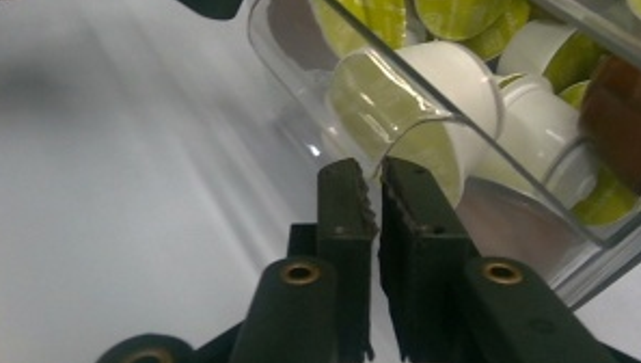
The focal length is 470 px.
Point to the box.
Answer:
(521, 42)

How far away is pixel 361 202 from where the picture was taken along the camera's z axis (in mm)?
87

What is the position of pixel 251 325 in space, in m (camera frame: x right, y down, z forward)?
(-0.009, 0.018, 0.061)

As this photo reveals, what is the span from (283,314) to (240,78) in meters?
0.21

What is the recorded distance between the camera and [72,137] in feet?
0.77

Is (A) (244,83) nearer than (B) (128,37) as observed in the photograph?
Yes

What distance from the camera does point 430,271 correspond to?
0.253 feet

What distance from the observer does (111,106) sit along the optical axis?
0.25m

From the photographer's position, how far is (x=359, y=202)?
87 millimetres

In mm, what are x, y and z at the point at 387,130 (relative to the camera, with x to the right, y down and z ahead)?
(18, -14, 126)

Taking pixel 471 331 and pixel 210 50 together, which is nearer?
pixel 471 331

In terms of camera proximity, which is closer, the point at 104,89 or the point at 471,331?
the point at 471,331

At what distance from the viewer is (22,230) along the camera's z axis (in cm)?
20.8

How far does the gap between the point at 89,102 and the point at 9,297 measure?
10.5cm

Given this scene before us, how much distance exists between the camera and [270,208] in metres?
0.21

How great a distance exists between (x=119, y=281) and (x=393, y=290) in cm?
14.4

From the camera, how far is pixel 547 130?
0.14 metres
